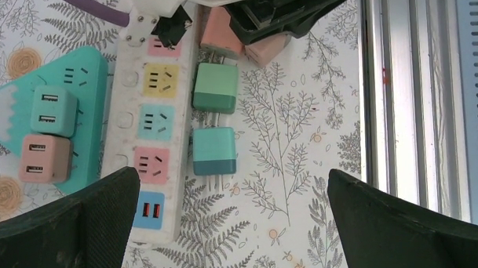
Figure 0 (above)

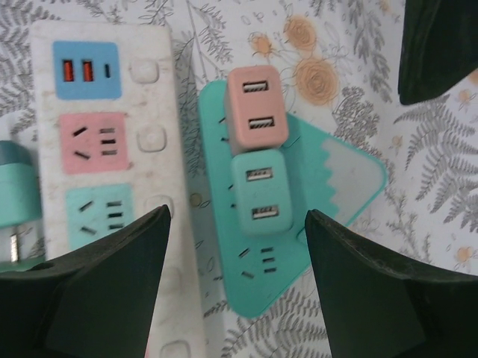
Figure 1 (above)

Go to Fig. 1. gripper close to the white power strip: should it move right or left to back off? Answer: Right
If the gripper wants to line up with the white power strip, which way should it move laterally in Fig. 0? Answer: Left
